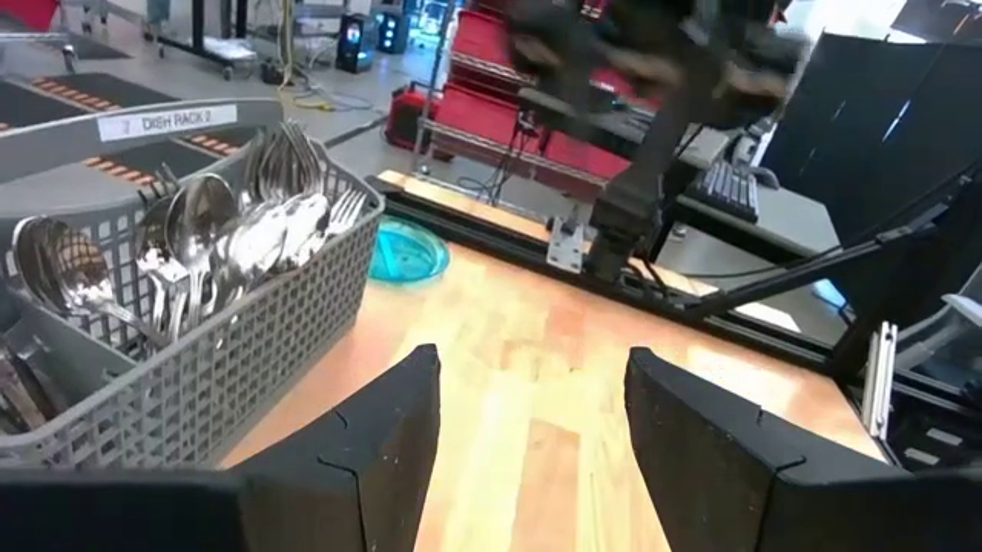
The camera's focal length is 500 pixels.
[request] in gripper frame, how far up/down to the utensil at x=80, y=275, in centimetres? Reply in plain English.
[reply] You'd move 2.6 cm down.
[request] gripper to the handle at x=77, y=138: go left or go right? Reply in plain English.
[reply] Looks like left.
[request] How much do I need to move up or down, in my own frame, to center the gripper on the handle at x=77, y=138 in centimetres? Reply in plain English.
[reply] 3.8 cm up relative to the gripper axis.
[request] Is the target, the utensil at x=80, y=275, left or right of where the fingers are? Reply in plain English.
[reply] Left for the utensil at x=80, y=275.
